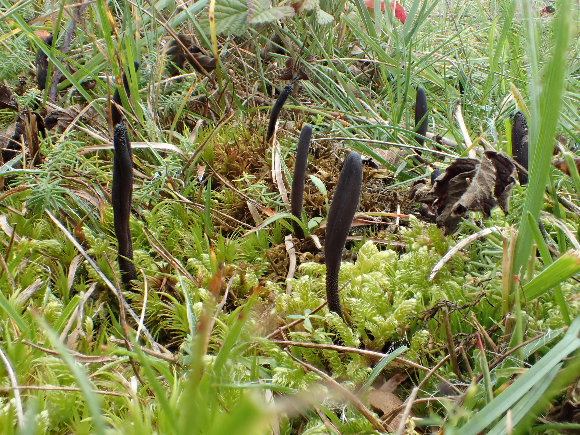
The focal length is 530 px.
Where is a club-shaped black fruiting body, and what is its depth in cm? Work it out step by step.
Pixel: (340, 224)
Endpoints: (329, 308), (353, 152)
Apparent size = √((353 - 329)² + (308 - 152)²) = 158 px
Real size ≈ 4.8 cm
Depth = focal length × real size / apparent size = 530 × 4.8 / 158 = 16.1 cm
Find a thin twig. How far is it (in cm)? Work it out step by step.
Pixel: (364, 352)
Endpoints: (274, 340), (461, 392)
Apparent size = √((461 - 274)² + (392 - 340)²) = 194 px
Real size ≈ 5.7 cm
Depth = focal length × real size / apparent size = 530 × 5.7 / 194 = 15.6 cm
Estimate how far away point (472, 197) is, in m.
0.169
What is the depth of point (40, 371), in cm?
15.4
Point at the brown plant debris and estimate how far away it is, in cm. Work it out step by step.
Pixel: (468, 188)
Endpoints: (410, 199), (515, 169)
Apparent size = √((515 - 410)² + (199 - 169)²) = 109 px
Real size ≈ 3.6 cm
Depth = focal length × real size / apparent size = 530 × 3.6 / 109 = 17.5 cm
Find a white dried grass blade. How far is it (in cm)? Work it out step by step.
Pixel: (457, 249)
Endpoints: (429, 275), (493, 228)
Apparent size = √((493 - 429)² + (275 - 228)²) = 79 px
Real size ≈ 2.7 cm
Depth = focal length × real size / apparent size = 530 × 2.7 / 79 = 18.1 cm
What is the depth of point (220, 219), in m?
0.238
